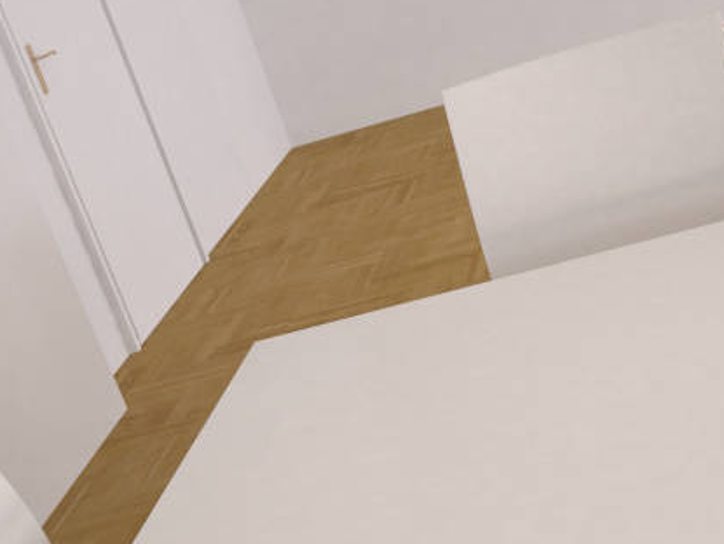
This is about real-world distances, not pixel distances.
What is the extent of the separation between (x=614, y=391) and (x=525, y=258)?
86 cm

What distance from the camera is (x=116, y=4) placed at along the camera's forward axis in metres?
5.71

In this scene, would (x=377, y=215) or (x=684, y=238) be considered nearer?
(x=684, y=238)

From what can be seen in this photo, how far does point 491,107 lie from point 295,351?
60 centimetres

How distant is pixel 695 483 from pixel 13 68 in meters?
3.69

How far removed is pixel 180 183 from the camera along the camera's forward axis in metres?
5.86

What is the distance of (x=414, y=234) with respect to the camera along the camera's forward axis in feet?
17.3

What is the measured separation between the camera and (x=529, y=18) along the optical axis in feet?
22.6

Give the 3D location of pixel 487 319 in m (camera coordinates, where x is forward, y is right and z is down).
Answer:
(2.08, 0.17, 0.06)

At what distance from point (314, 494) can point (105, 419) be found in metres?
2.75

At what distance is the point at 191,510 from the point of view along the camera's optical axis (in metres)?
1.82

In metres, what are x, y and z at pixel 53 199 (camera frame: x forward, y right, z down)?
(4.83, -0.94, -0.22)

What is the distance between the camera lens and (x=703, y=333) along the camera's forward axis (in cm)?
179

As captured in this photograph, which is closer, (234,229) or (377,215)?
(377,215)

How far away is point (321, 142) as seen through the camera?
23.6ft

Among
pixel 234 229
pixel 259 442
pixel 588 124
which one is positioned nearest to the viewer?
pixel 259 442

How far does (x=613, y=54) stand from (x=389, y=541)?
1.21m

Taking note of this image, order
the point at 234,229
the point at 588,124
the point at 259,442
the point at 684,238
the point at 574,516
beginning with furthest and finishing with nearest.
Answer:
1. the point at 234,229
2. the point at 588,124
3. the point at 684,238
4. the point at 259,442
5. the point at 574,516

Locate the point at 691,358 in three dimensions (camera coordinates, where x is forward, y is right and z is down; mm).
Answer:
(1737, 375, 98)

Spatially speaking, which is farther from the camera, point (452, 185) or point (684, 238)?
point (452, 185)

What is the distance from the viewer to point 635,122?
251cm

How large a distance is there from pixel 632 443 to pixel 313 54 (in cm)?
569

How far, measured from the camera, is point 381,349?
2.11 metres
